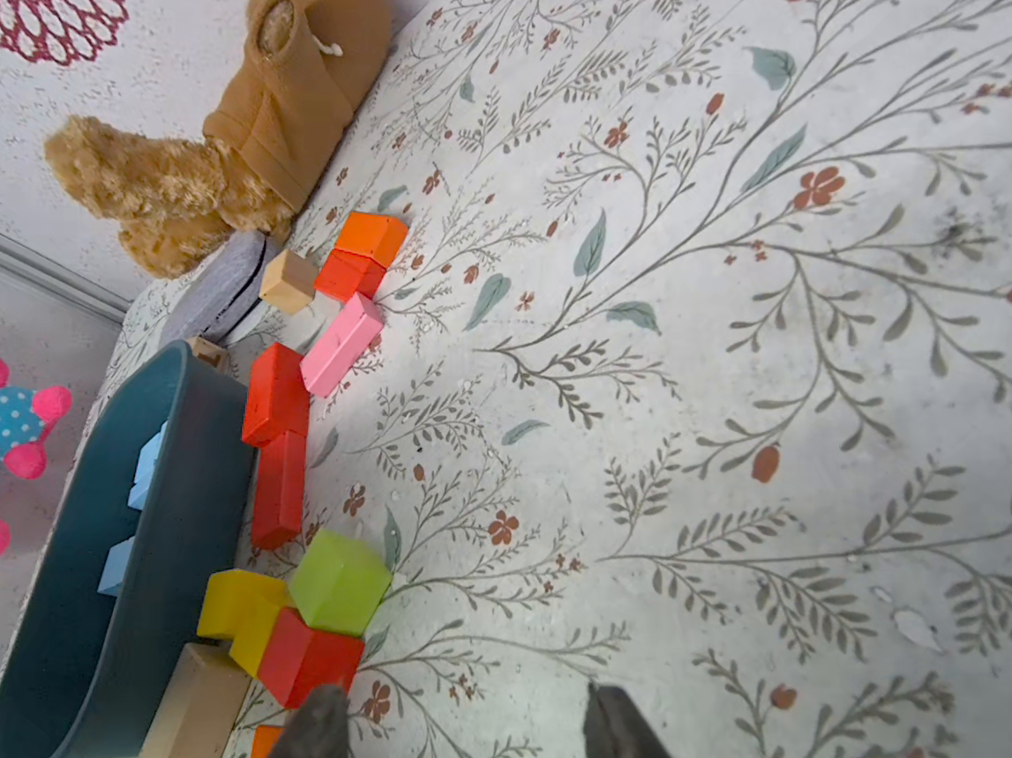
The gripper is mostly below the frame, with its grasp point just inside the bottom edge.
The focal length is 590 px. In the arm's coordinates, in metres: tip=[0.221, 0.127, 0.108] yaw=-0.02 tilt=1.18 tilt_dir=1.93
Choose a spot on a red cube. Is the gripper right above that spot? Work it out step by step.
Red cube: at (311, 658)
Where the gripper would land: (730, 751)
Offset right in the image ~ -0.159 m
Offset up in the image ~ 0.035 m
Image right, in the arm's axes = (cos(yaw), sin(yaw)) = (cos(-0.02), sin(-0.02)) = (1.000, -0.020)
Image up, in the arm's axes = (-sin(yaw), cos(yaw)) = (0.020, 1.000)
Move = offset right * image right + offset up * image up = -0.159 * (1.000, -0.020) + 0.035 * (0.020, 1.000) = (-0.158, 0.038) m
Goal = tip + move = (0.221, 0.127) + (-0.158, 0.038) = (0.063, 0.165) m
Distance to move = sqrt((-0.158)**2 + 0.038**2) = 0.163 m
Lined up (within 0.02 m)? 0.163 >= 0.02, so no
